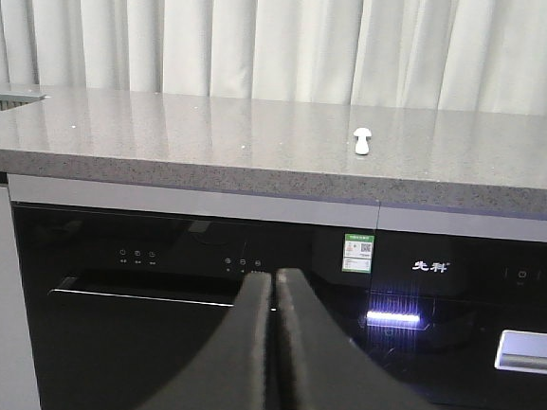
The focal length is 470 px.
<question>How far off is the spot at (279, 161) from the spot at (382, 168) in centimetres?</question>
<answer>The 3D distance between the spot at (382, 168) and the spot at (279, 161) comes to 15.9 centimeters.</answer>
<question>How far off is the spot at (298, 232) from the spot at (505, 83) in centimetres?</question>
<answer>The 3D distance between the spot at (505, 83) and the spot at (298, 232) comes to 82.6 centimeters.</answer>
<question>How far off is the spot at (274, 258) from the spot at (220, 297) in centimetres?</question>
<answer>The 3D distance between the spot at (220, 297) and the spot at (274, 258) comes to 11.5 centimeters.</answer>
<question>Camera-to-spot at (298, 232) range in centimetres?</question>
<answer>In camera coordinates, the spot at (298, 232) has a depth of 74.0 centimeters.</answer>
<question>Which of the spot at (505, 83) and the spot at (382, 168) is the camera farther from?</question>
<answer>For the spot at (505, 83) versus the spot at (382, 168), the deeper object is the spot at (505, 83).</answer>
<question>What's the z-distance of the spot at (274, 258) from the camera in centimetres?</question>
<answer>The picture puts the spot at (274, 258) at a depth of 76.0 centimeters.</answer>
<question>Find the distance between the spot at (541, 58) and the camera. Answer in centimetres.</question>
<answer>Relative to the camera, the spot at (541, 58) sits at a depth of 118.9 centimeters.</answer>
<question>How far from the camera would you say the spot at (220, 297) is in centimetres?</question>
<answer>Seen from the camera, the spot at (220, 297) lies at a depth of 78.7 centimeters.</answer>
